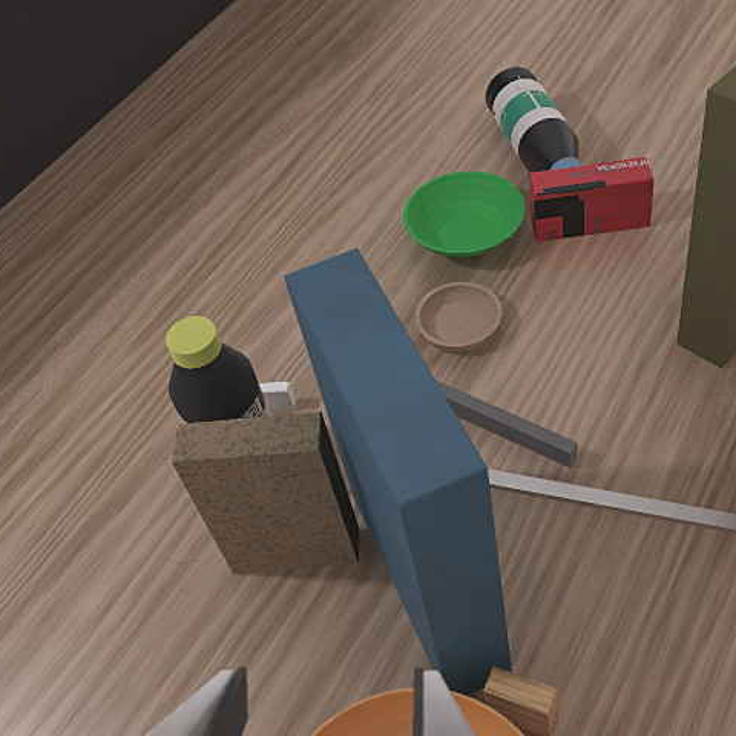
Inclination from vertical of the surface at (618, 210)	0°
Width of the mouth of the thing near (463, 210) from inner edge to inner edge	9.2 centimeters
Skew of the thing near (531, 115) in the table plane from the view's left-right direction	75°
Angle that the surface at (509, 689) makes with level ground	1°
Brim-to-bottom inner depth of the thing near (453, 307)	1.2 centimeters
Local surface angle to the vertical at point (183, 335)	90°
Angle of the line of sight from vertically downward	41°
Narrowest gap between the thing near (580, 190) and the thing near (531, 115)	0.8 centimeters
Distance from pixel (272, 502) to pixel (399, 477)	18.2 centimeters
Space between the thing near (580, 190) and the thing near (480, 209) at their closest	0.6 centimeters
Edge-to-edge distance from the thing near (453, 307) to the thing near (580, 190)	7.3 centimeters
